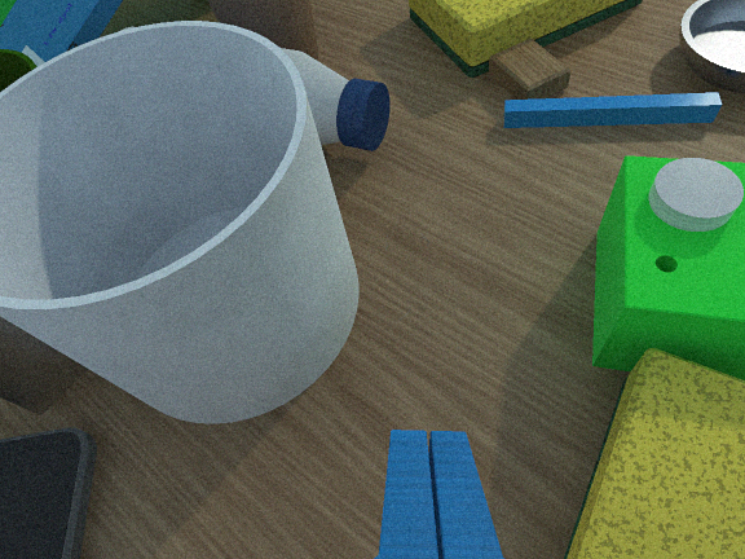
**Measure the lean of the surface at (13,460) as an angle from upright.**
90°

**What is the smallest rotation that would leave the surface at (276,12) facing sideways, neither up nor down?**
3°

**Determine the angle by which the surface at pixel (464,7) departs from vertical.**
90°

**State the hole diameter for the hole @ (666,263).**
0.6 cm

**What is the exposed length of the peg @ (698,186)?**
0.7 cm

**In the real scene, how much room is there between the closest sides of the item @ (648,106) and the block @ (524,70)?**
0.4 cm

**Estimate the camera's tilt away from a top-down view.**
34°

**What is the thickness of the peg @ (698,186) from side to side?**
2.5 cm

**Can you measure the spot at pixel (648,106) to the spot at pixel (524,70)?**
6.0 cm

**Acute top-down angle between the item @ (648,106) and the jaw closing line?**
5°

